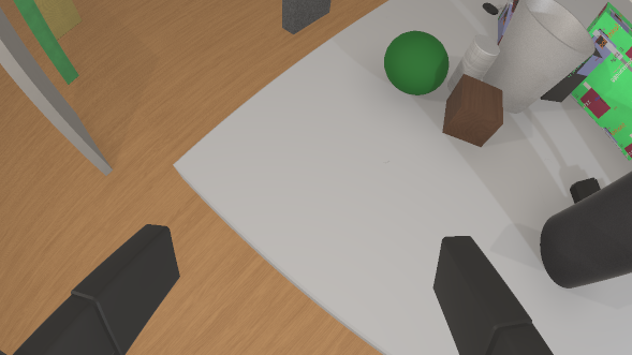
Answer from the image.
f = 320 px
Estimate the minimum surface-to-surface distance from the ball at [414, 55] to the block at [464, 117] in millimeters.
Approx. 12 millimeters.
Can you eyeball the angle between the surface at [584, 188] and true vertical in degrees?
Approx. 89 deg.
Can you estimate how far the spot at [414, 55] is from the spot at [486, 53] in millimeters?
Approx. 63 millimeters.
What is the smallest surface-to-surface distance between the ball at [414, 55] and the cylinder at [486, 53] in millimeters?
Approx. 14 millimeters.
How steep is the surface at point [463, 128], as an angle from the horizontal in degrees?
Approx. 90 deg.
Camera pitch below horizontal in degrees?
Approx. 66 deg.
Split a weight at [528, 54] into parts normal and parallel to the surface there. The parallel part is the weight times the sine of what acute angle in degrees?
Approx. 83 deg.
